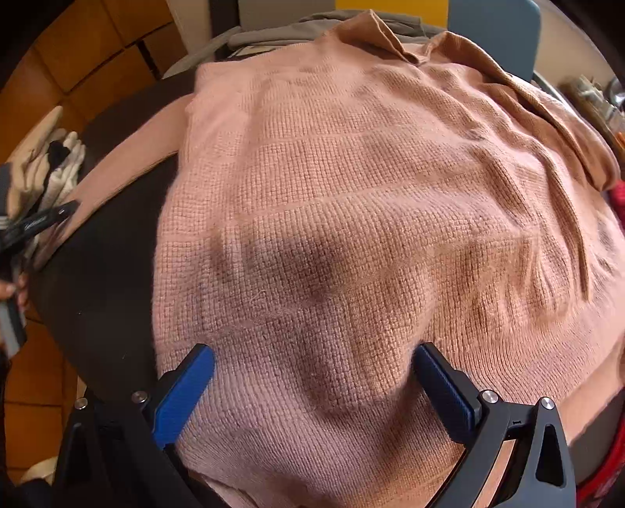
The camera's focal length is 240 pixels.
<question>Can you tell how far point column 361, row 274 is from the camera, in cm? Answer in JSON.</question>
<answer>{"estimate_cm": 10.4}</answer>
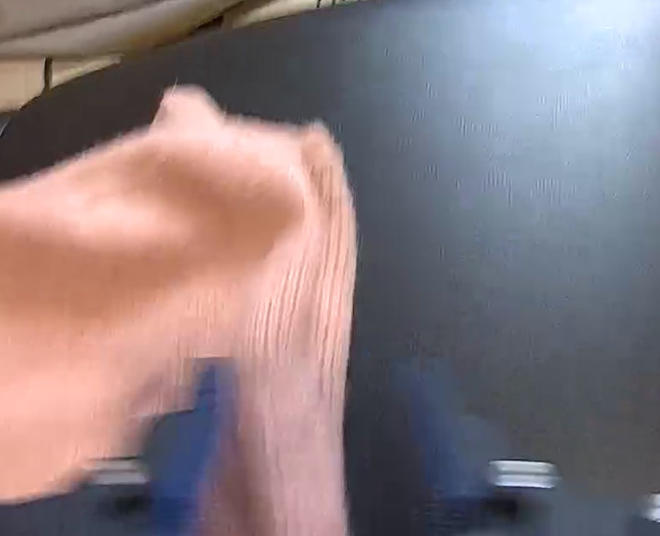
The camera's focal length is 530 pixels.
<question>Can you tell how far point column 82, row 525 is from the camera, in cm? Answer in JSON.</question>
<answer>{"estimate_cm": 6.7}</answer>
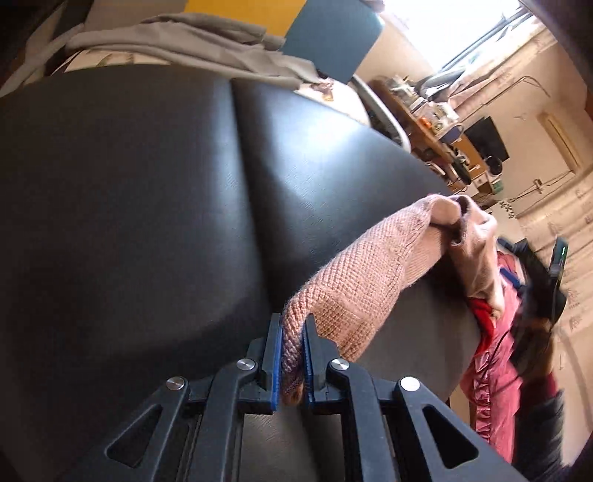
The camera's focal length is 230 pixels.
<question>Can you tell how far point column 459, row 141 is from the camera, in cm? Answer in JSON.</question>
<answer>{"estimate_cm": 150.8}</answer>
